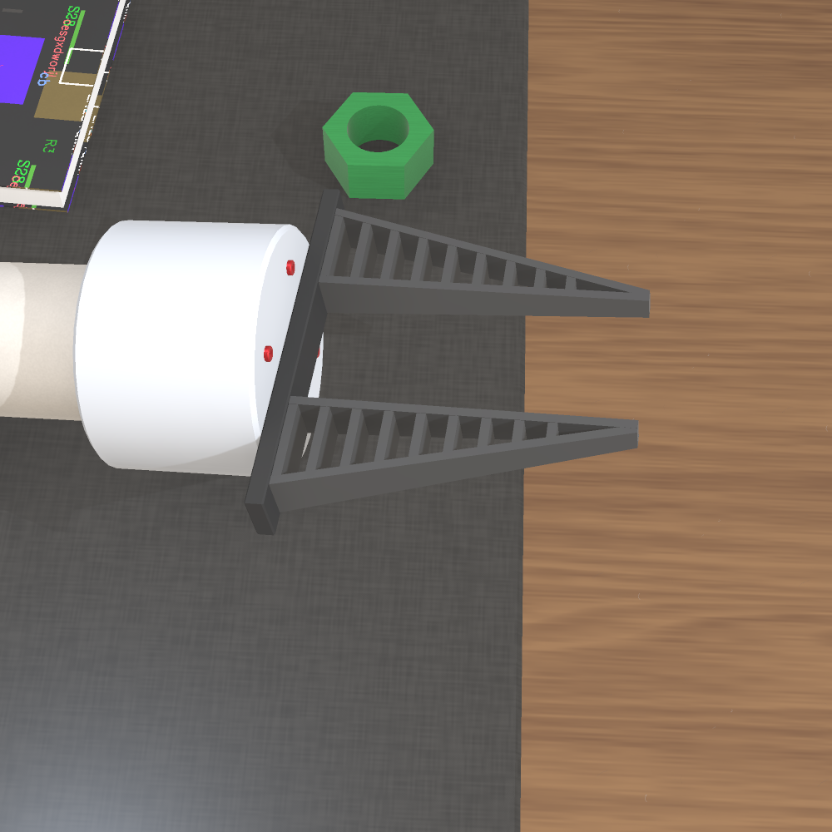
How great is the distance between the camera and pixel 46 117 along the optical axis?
24.62 inches

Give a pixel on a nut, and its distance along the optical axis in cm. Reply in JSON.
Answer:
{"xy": [373, 125], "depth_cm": 62.9}

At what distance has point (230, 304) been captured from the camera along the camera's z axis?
0.456 meters

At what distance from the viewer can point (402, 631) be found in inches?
20.50

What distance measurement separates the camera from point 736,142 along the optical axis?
1.502 m

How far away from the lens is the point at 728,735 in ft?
3.887

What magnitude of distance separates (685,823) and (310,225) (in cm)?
70.1

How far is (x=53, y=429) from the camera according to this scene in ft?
1.848

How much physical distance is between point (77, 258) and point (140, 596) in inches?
5.94

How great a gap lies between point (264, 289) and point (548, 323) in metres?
0.945

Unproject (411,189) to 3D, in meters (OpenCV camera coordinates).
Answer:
(-0.002, -0.091, 0.621)

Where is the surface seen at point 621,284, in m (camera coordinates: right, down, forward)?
(0.065, -0.041, 0.485)

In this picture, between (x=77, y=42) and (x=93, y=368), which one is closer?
(x=93, y=368)

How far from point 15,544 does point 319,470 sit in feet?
0.465

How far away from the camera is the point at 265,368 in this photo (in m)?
0.466

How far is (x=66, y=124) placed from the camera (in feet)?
2.046

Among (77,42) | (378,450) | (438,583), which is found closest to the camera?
(378,450)

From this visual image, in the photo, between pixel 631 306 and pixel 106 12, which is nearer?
pixel 631 306
